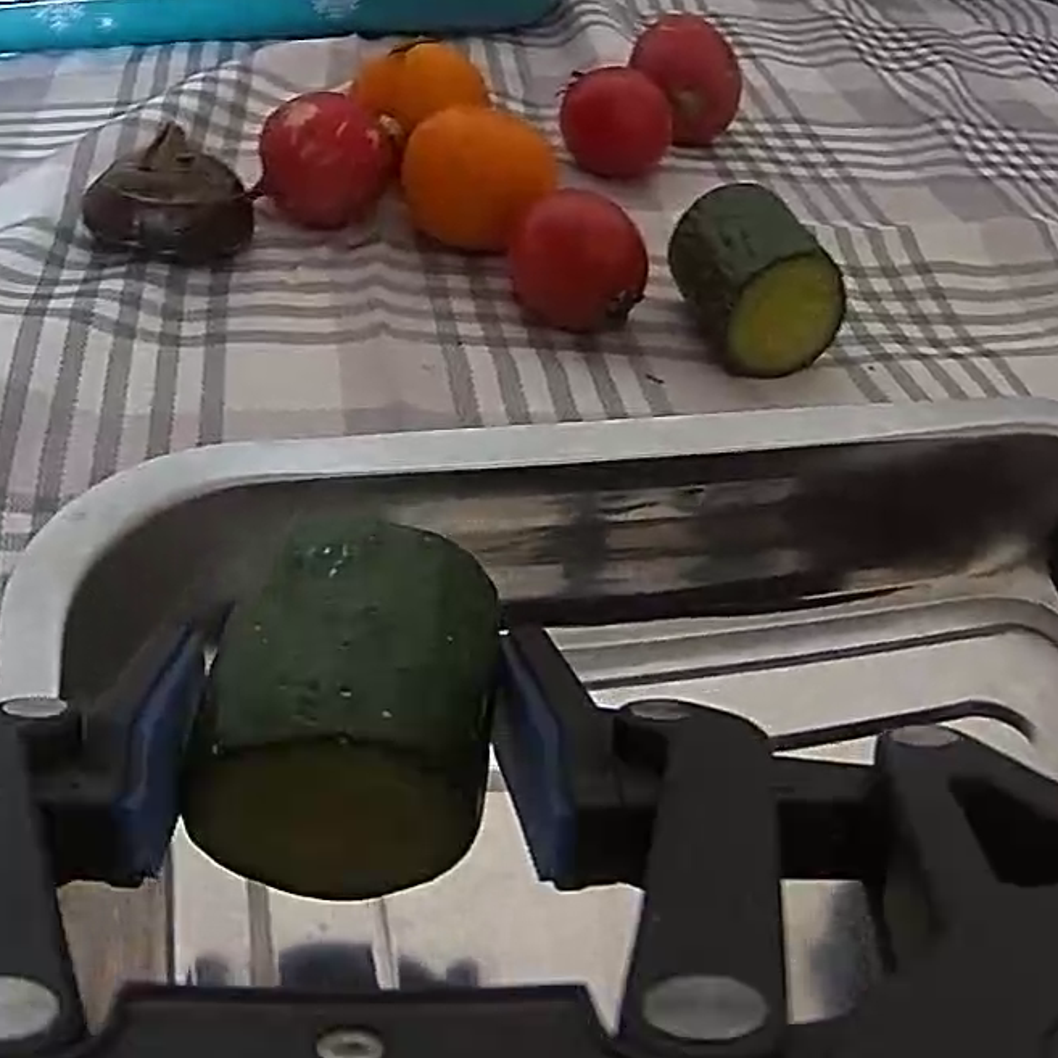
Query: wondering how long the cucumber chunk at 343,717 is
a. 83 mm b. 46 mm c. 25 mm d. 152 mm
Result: b
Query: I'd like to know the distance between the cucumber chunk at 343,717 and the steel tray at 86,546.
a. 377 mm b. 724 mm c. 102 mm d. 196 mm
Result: c
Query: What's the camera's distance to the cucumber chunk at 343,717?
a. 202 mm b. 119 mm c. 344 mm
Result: b
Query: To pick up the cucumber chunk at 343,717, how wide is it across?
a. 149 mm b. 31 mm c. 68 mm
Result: b
